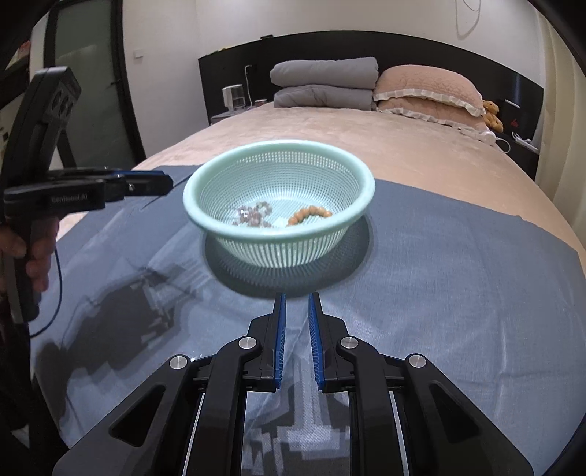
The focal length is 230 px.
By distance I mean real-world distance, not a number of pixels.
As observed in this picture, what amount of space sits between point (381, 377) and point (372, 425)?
0.062 ft

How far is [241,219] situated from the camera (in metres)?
0.293

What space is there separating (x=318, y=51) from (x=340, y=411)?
183.3 cm

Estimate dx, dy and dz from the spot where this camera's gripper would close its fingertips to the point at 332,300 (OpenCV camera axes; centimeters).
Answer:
(3.6, 1.6, 7.4)

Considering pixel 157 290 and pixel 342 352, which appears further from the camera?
pixel 157 290

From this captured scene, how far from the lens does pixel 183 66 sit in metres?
1.405

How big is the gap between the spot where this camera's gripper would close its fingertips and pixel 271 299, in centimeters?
8.3

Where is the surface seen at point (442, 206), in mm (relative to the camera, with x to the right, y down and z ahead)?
(240, -60, 301)

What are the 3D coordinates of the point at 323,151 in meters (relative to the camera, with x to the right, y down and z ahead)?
(0.043, -0.127, 0.291)

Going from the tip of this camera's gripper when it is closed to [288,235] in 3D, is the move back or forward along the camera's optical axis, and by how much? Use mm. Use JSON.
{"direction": "forward", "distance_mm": 36}

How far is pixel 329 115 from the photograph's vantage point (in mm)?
876

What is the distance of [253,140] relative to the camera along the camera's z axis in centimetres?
62.2

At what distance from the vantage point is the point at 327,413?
0.128 m

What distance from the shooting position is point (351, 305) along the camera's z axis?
0.197 metres

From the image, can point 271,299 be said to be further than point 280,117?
No

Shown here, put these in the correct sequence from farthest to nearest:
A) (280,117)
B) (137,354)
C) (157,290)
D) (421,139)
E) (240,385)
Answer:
(280,117)
(421,139)
(157,290)
(137,354)
(240,385)

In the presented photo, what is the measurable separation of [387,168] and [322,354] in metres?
0.427

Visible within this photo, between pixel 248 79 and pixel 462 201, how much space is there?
1852 millimetres

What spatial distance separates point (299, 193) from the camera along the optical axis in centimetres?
32.6

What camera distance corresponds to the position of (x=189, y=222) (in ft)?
1.021

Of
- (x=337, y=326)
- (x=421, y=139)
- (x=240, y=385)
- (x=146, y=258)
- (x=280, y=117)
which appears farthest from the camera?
(x=280, y=117)

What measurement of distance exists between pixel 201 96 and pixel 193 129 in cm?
36.8

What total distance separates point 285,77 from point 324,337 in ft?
4.624

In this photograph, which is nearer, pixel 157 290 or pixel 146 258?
pixel 157 290

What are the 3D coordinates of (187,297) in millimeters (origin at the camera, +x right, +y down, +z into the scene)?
(-110, 56, 213)

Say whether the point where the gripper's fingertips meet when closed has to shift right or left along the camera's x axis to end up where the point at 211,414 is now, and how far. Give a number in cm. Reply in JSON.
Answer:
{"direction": "left", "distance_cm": 2.3}

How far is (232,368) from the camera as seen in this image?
64mm
